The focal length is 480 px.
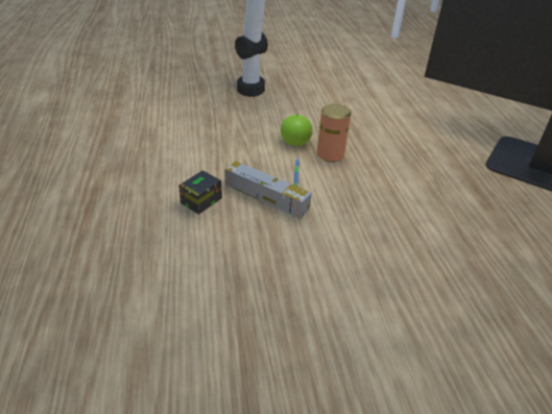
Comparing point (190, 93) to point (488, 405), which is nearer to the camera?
point (488, 405)

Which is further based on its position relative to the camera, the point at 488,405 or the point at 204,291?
the point at 204,291

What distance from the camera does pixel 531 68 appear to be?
1.024m

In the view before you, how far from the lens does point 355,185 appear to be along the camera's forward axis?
41.48 inches

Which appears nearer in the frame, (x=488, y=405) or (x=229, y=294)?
(x=488, y=405)

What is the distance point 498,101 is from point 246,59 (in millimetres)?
720

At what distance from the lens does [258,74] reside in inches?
52.45

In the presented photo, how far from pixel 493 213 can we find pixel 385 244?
0.255 meters

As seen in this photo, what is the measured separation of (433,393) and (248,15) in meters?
0.954

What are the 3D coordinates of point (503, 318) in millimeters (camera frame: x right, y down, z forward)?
(361, 176, 803)

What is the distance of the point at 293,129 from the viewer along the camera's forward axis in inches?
43.80

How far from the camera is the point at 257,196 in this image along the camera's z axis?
99.5cm

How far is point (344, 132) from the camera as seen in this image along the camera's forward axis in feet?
3.509

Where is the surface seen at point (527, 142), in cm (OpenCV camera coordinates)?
(60.9, -15.9, 119.7)

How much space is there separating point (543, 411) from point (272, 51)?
127.5 cm

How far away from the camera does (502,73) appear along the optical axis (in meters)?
1.061

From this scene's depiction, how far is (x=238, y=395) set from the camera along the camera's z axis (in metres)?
0.678
